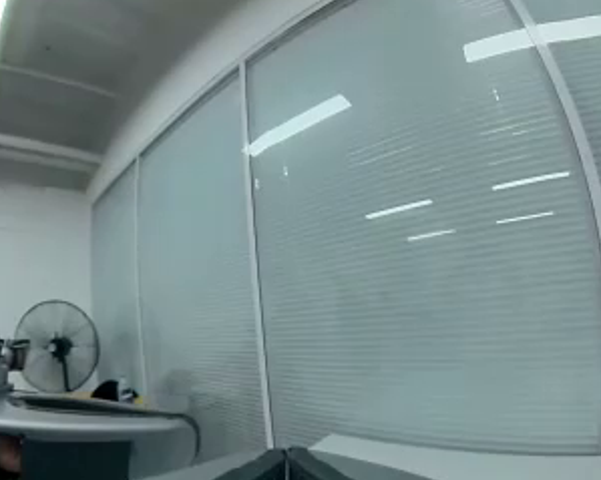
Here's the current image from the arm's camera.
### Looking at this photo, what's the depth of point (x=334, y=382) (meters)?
0.90

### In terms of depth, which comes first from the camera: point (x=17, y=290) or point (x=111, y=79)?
point (x=17, y=290)

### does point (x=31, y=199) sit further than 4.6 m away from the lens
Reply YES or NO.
NO

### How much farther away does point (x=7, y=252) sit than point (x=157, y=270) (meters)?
0.40

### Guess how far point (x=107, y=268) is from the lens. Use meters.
2.14

